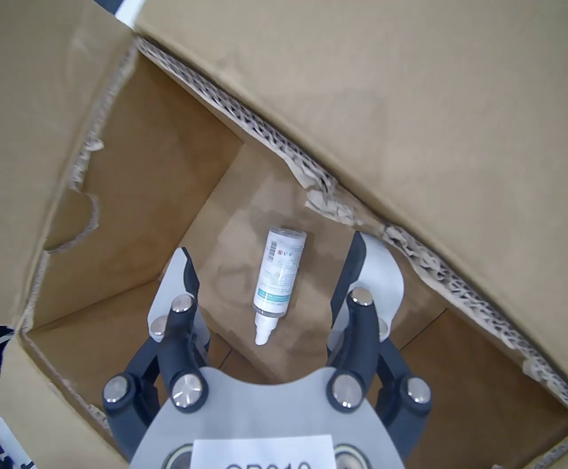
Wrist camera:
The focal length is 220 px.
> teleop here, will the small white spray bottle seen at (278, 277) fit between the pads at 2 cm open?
No.
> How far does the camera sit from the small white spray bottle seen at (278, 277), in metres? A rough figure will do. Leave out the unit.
0.22
